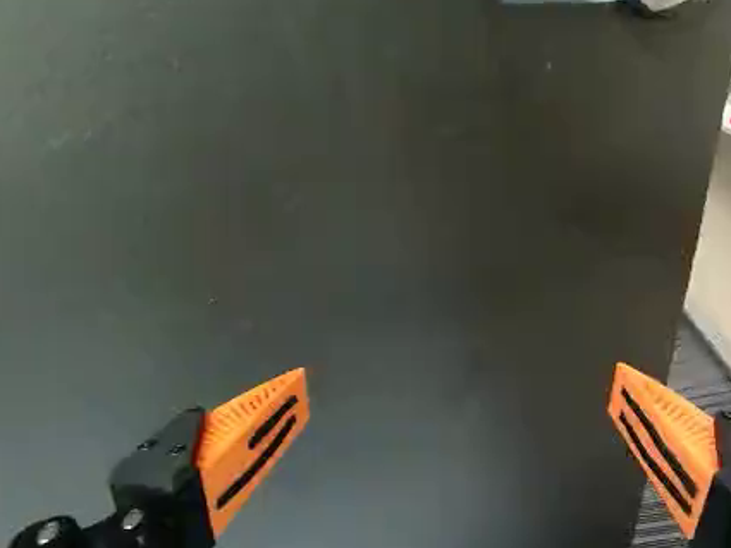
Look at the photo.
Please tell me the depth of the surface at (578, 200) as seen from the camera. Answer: 25.6 centimetres.
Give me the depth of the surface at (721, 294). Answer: 94.5 centimetres.
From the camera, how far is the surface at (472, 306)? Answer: 26.9 centimetres.
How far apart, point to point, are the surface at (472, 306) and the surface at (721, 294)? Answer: 112.3 centimetres.
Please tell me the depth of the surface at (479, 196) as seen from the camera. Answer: 23.1 centimetres.
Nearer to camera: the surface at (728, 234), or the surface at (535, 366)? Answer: The surface at (535, 366).
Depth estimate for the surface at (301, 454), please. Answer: 28.3 centimetres.
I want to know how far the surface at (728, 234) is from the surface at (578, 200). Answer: 103.5 centimetres.
